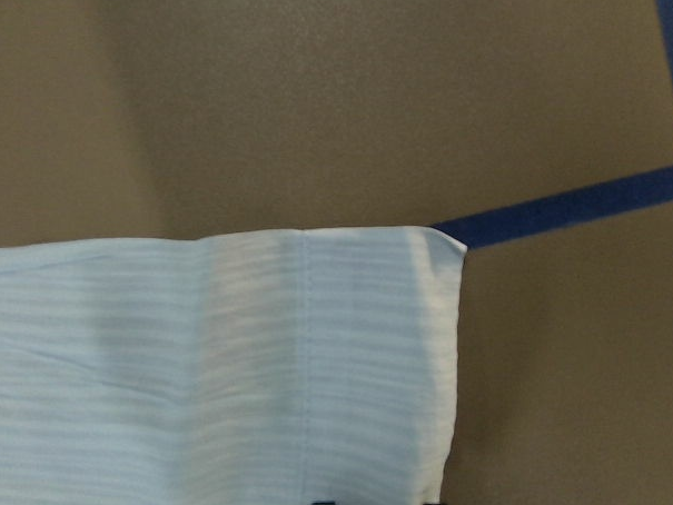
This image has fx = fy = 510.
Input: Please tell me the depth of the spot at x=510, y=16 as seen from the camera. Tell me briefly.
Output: Relative to the camera, the spot at x=510, y=16 sits at a depth of 0.15m.
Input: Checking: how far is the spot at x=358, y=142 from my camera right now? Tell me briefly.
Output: The distance from the camera to the spot at x=358, y=142 is 0.15m.
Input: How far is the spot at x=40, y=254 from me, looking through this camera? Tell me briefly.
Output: The z-distance from the camera to the spot at x=40, y=254 is 0.16m.
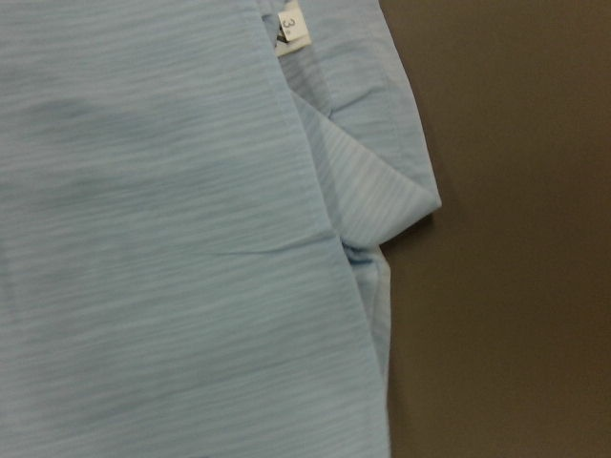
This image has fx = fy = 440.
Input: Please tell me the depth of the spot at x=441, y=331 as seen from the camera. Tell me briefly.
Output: Relative to the camera, the spot at x=441, y=331 sits at a depth of 0.22m.
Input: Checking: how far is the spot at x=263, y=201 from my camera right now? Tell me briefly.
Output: The distance from the camera to the spot at x=263, y=201 is 0.22m.
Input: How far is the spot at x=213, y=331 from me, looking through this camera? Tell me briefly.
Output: The z-distance from the camera to the spot at x=213, y=331 is 0.21m.
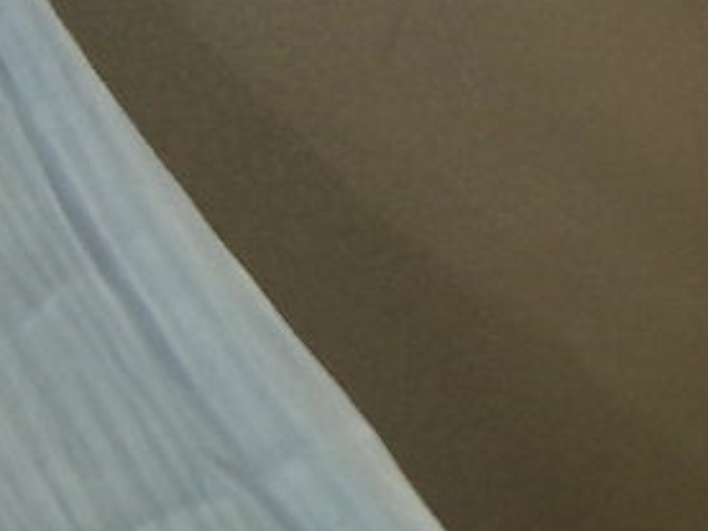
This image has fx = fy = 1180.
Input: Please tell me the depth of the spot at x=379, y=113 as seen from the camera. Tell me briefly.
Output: Relative to the camera, the spot at x=379, y=113 sits at a depth of 0.22m.
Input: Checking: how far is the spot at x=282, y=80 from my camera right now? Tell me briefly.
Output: The distance from the camera to the spot at x=282, y=80 is 0.23m.
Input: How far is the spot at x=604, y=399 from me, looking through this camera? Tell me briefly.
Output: The z-distance from the camera to the spot at x=604, y=399 is 0.20m.
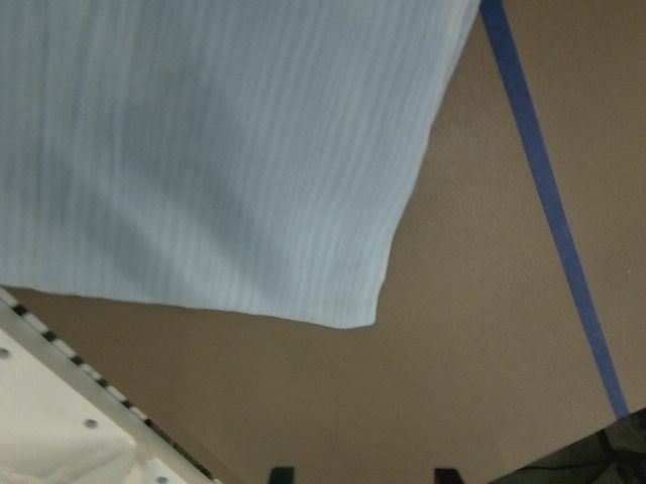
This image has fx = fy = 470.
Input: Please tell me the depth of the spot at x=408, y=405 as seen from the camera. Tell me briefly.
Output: Relative to the camera, the spot at x=408, y=405 sits at a depth of 0.31m.
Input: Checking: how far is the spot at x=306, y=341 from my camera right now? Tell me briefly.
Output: The distance from the camera to the spot at x=306, y=341 is 0.27m.
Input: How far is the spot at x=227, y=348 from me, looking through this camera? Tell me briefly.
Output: The z-distance from the camera to the spot at x=227, y=348 is 0.27m.
